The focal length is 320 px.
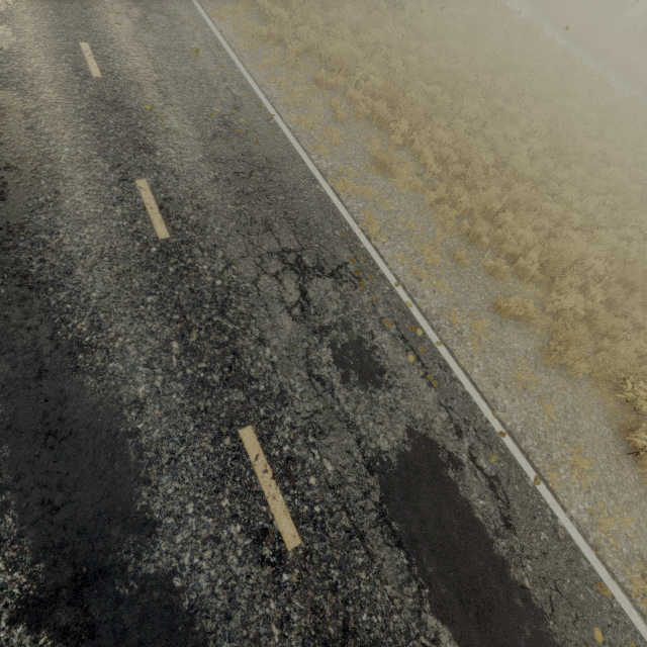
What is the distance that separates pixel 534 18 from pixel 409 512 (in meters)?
31.6

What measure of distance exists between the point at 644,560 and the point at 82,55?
47.7 feet

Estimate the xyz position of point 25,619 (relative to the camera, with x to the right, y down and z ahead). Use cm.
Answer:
(-281, 279, 305)

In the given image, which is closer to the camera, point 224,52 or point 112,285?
point 112,285

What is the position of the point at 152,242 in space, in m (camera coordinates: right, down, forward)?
(-2.85, -1.35, 5.38)

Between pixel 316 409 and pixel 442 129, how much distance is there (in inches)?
392

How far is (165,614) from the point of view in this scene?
325 centimetres

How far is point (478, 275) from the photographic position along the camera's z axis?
7.27 meters

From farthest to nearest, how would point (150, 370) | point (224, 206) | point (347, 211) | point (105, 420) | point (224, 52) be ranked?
1. point (224, 52)
2. point (347, 211)
3. point (224, 206)
4. point (150, 370)
5. point (105, 420)

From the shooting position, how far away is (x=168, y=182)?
20.1ft

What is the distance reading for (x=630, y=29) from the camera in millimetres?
22641

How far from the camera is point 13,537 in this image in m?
3.31

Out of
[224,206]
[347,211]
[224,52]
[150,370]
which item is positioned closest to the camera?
[150,370]

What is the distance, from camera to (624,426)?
19.0ft

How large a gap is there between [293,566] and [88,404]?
3133 mm

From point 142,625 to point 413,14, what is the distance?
65.4 feet

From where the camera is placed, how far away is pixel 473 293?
22.8 ft

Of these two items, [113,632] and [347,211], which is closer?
[113,632]

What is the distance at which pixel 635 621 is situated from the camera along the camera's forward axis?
14.1 feet

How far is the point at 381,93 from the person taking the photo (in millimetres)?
9758

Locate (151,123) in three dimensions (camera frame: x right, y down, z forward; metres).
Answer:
(-3.65, -4.22, 6.84)

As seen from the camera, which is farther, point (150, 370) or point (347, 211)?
point (347, 211)

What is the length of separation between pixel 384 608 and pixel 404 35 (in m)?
18.6
